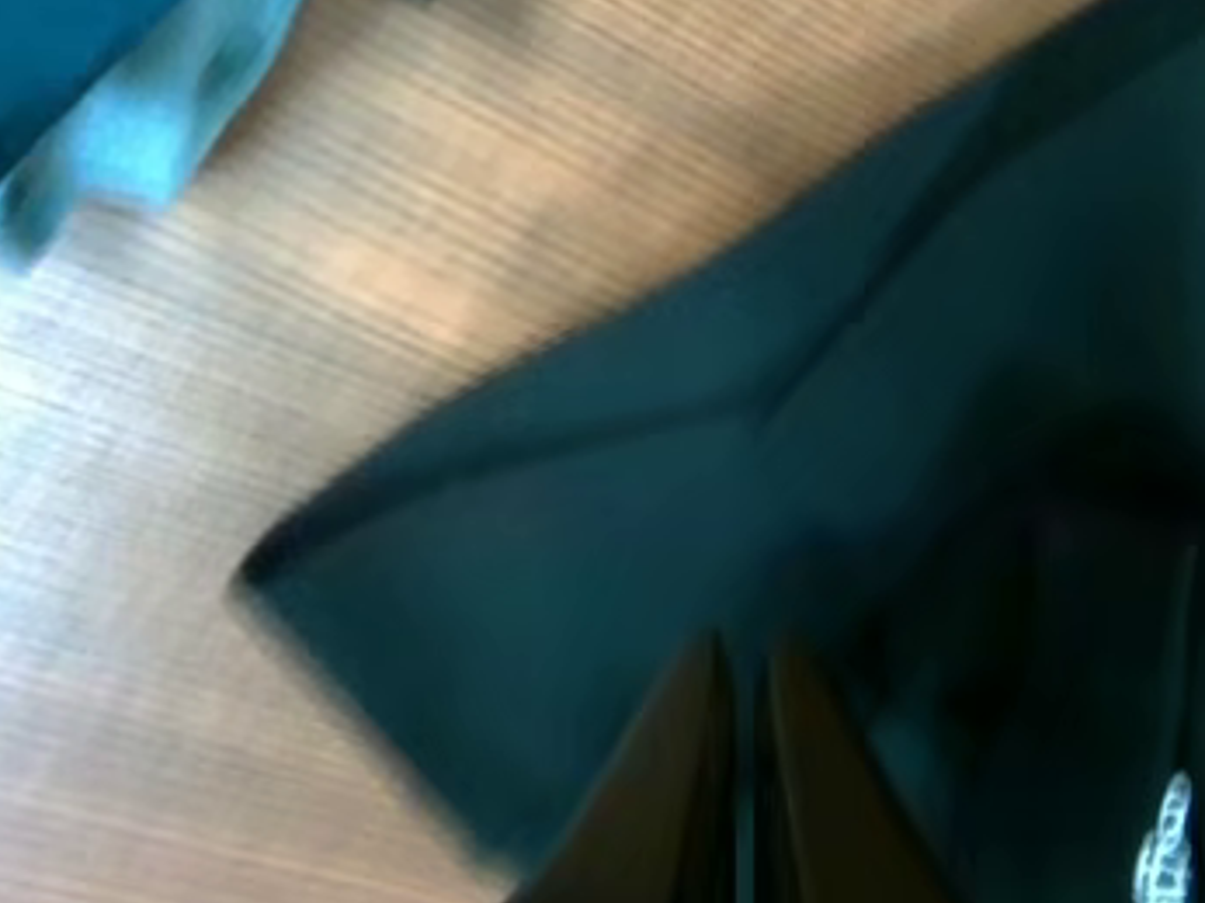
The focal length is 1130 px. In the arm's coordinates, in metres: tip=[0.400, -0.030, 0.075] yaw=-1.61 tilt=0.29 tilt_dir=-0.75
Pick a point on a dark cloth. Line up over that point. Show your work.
Dark cloth: pixel (1106, 415)
Going straight down, the gripper lands at: (644, 373)
Offset right in the picture ~ 0.080 m
Offset up in the picture ~ -0.012 m
Picture right, in the arm's axes = (cos(yaw), sin(yaw)) = (cos(-1.61), sin(-1.61)) = (-0.039, -0.999)
Picture up, in the arm's axes = (-sin(yaw), cos(yaw)) = (0.999, -0.039)
Move = offset right * picture right + offset up * picture up = 0.080 * (-0.039, -0.999) + (-0.012) * (0.999, -0.039) = (-0.015, -0.079) m
New position = tip + move = (0.400, -0.030) + (-0.015, -0.079) = (0.385, -0.109) m
Distance to move = sqrt((-0.015)**2 + (-0.079)**2) = 0.080 m
Lined up already (within 0.02 m)? 0.080 >= 0.02, so no
